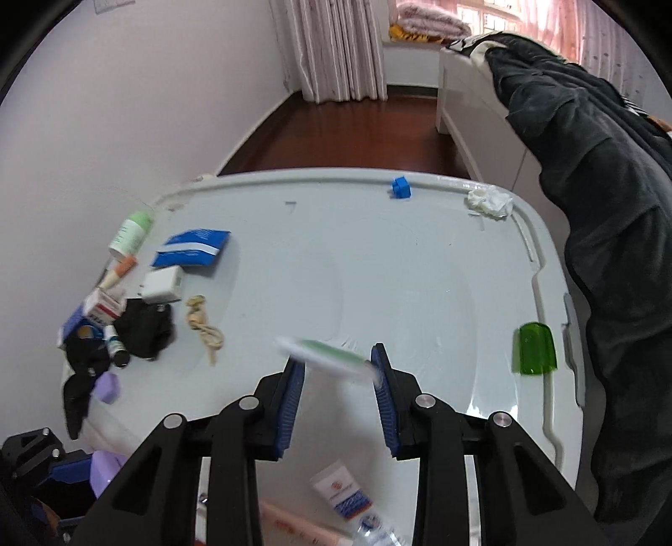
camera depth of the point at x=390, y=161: 97.6 centimeters
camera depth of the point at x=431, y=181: 29.0 centimeters
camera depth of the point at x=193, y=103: 64.8 centimeters
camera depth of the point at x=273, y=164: 108.0 centimeters
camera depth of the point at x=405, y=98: 138.5 centimeters
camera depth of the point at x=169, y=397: 19.7 centimeters
